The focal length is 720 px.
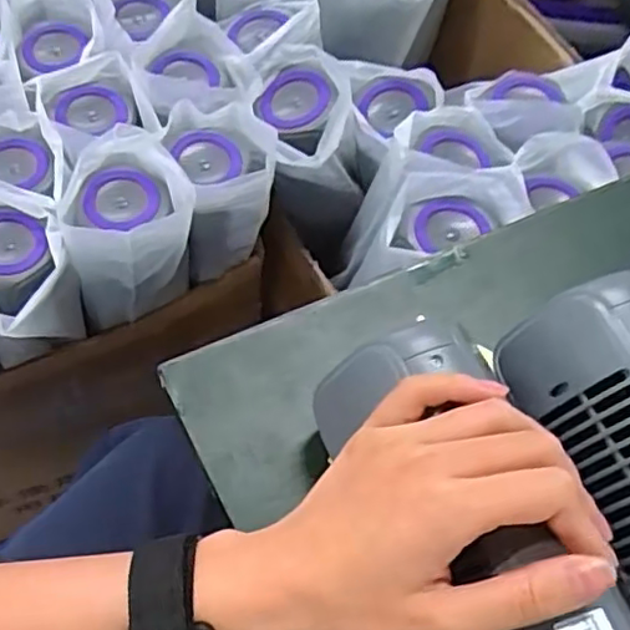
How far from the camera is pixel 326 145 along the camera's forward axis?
0.643 metres

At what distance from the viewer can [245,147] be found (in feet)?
2.123

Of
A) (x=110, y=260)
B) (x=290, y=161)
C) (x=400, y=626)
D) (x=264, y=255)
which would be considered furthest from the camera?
(x=264, y=255)

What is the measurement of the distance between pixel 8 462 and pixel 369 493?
23.51 inches

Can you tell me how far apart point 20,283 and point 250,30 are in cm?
32.6

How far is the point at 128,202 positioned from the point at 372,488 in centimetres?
39.0

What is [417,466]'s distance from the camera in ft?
0.877

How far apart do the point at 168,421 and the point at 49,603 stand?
0.313m

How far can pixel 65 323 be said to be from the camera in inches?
23.35

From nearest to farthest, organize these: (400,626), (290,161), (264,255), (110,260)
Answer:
(400,626) < (110,260) < (290,161) < (264,255)

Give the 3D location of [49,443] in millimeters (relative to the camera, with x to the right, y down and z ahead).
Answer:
(-290, 140, 739)

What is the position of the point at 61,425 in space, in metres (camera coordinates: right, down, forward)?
(-0.270, 0.118, 0.726)

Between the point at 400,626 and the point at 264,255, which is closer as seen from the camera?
the point at 400,626

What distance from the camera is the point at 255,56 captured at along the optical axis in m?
0.672

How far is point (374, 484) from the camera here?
0.889 ft

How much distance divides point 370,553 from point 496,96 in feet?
1.728

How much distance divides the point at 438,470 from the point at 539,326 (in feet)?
0.407

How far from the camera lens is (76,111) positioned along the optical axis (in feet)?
2.028

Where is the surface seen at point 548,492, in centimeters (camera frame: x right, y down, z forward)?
(8.0, 6.4, 26.0)

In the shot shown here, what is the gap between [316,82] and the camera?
67.9 centimetres

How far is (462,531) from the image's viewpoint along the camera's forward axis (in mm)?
250

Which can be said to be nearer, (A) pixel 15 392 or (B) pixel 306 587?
(B) pixel 306 587

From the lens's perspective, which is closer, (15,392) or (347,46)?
(15,392)
